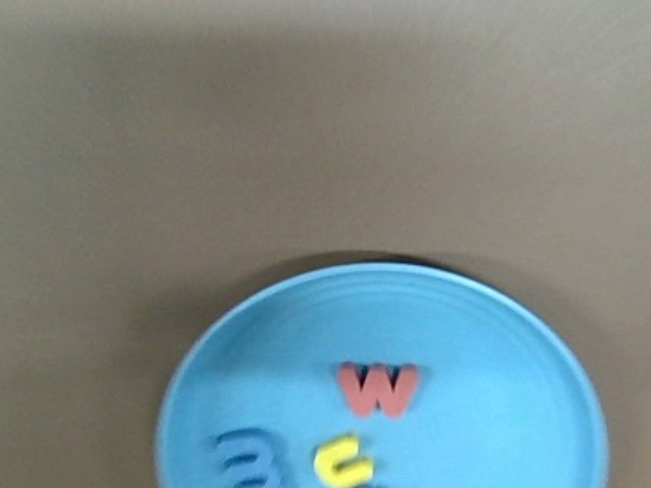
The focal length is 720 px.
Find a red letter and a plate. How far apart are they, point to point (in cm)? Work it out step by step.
Red letter: pixel (370, 392), depth ≈ 32.0 cm
Plate: pixel (381, 438), depth ≈ 33.4 cm
Gap in the image plane ≈ 2.3 cm
Depth gap = 33.4 - 32.0 = 1.4 cm
Distance = √(gap in the image plane² + depth gap²) = √(2.3² + 1.4²) = 2.7 cm
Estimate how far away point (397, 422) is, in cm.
33.0
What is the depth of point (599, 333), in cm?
32.0
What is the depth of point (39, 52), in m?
0.269
